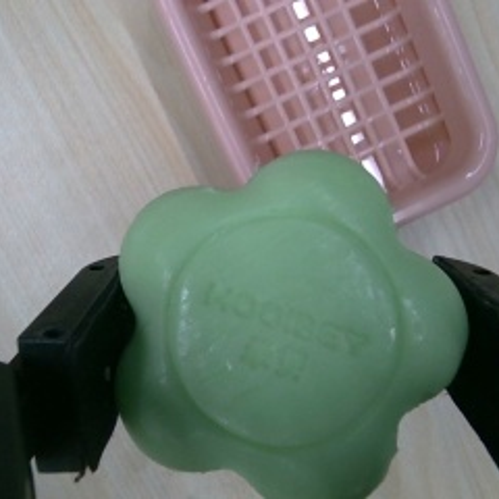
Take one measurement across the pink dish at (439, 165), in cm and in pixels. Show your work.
True span ≈ 8.9 cm
Edge pixels: (208, 111), (487, 111)
Span in the image = 487 - 208 = 279 px
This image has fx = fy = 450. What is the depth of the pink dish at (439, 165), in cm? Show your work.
Distance = focal length · true span / span in the image = 450 · 8.9 / 279 = 14.4 cm
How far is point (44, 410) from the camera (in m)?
0.068
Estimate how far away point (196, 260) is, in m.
0.073
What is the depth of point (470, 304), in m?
0.082
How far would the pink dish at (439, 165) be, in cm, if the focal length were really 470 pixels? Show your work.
Distance = focal length · true span / span in the image = 470 · 8.9 / 279 = 15.0 cm
